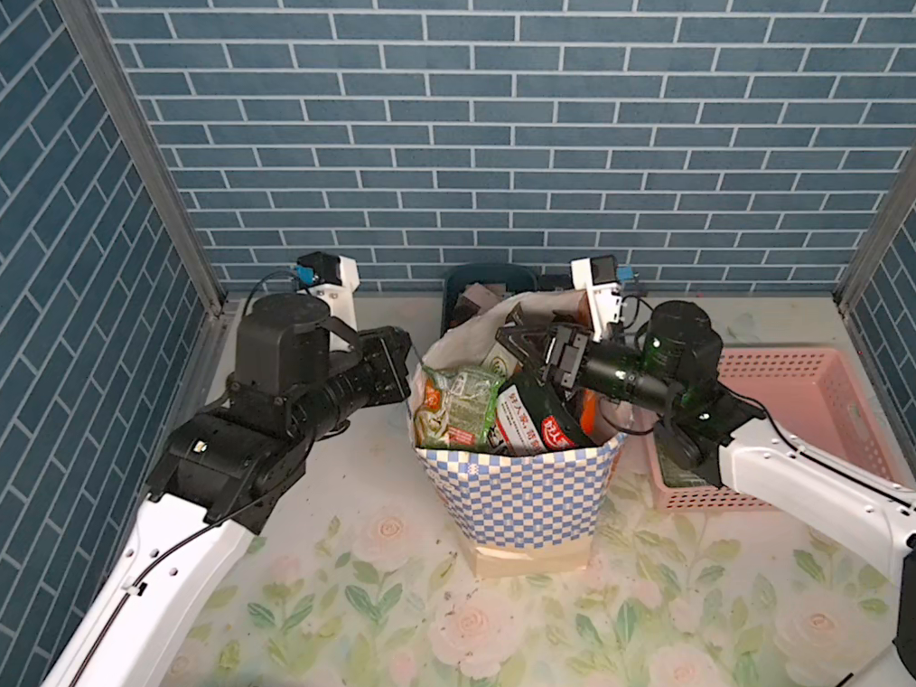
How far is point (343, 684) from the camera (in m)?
0.814
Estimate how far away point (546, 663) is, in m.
0.829
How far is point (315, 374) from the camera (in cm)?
50.8
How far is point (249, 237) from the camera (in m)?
1.170
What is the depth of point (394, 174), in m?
1.077
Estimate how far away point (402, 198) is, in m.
1.114
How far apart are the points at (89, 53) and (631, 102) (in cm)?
75.1
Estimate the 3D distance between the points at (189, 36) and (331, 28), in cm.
19.7
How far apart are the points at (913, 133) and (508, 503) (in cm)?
85.3
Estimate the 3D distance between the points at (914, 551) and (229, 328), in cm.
109.6
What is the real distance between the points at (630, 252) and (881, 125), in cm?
42.8
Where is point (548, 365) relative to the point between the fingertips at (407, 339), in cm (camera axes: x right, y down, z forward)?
14.6, 2.7, -1.3
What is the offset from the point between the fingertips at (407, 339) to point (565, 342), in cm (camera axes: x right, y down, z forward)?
16.3, 0.3, -1.9
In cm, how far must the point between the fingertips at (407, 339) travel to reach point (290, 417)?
21.9
